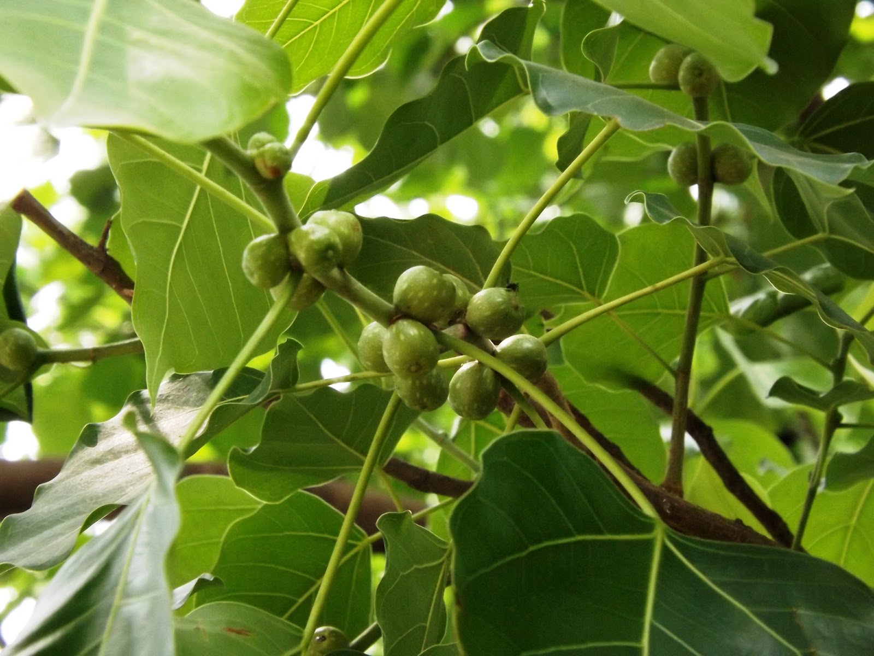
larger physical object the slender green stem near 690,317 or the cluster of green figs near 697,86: the slender green stem
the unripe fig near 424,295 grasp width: 1.2cm
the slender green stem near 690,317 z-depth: 37.6cm
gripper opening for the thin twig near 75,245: 0.6cm
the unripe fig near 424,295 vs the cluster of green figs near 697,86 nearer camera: the unripe fig
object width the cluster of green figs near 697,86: 2.2cm
